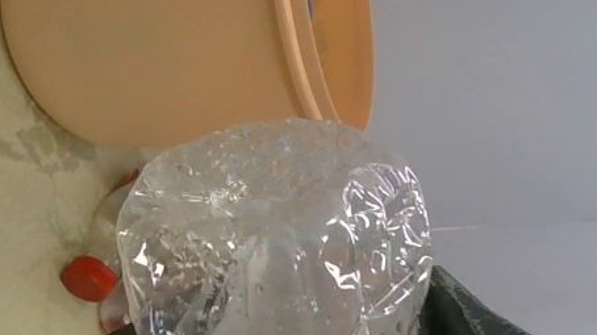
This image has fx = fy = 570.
(1) Scanning the photo from the right edge inward, does the red cap near (91,279) show up earlier than the bottle near (272,227)?
Solution: no
(2) If you crop this photo a little at a time from the bottom edge, which of the red cap near (91,279) or the bottle near (272,227) gets cut off first?
Solution: the red cap
(3) A puck slides from the red cap near (91,279) horizontally toward the left border of the image. Will it go over the image's central vertical line?
Solution: no
(4) Would an on-camera flash light the bottle near (272,227) less strongly than the red cap near (91,279)?
Solution: no
